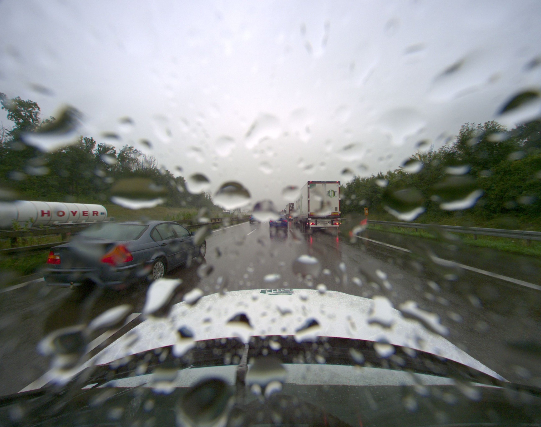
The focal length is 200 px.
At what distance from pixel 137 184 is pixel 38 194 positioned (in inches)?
1363

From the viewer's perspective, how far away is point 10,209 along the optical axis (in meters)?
15.0

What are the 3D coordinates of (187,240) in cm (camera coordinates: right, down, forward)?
(-251, 81, 585)

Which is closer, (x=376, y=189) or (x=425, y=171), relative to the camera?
(x=425, y=171)

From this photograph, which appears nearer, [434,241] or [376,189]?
[434,241]

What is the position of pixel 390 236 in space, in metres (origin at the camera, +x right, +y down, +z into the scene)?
(9.52, 1.97, 16.63)

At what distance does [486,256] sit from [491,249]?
886 mm

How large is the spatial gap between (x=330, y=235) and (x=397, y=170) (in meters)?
19.2

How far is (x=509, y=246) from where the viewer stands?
25.3ft

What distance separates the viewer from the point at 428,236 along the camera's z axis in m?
11.8

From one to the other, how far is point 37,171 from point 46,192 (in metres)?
5.24

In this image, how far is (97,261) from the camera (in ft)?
10.9

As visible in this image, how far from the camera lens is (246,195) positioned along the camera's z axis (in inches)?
1660

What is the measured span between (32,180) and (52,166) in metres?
17.6

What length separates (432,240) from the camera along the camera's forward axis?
11.5 meters

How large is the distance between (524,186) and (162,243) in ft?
52.1

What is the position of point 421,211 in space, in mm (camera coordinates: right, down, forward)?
(13785, -58, 18894)

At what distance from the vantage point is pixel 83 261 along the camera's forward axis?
3.34 metres

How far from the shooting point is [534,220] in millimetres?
10008

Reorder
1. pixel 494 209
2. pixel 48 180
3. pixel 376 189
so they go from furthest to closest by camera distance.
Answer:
pixel 48 180, pixel 376 189, pixel 494 209

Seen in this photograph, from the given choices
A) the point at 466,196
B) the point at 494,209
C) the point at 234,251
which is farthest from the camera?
the point at 234,251

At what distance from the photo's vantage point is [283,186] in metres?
45.7

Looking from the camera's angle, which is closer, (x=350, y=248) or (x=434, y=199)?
(x=350, y=248)
